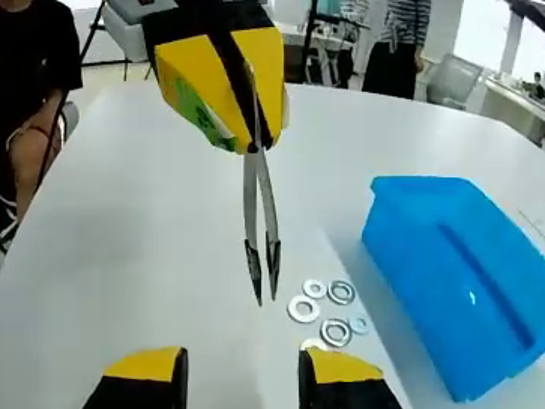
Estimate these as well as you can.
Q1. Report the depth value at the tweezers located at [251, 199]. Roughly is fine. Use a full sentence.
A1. The tweezers located at [251, 199] sits 5 inches from the camera.

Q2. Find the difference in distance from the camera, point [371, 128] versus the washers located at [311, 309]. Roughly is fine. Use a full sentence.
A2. Subtracting the depth of the washers located at [311, 309] from that of point [371, 128] gives 11 inches.

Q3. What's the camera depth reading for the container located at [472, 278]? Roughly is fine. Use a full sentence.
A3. From the lens, the container located at [472, 278] is about 9 inches away.

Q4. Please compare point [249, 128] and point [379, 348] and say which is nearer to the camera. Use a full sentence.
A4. Between point [379, 348] and point [249, 128], the nearer to the camera turns out to be point [249, 128].

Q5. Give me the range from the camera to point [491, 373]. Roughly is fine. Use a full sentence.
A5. In this image, the depth of point [491, 373] is roughly 5 inches.

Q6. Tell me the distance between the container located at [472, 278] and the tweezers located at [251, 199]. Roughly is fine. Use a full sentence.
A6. The estimated distance from the tweezers located at [251, 199] to the container located at [472, 278] is 8 inches.

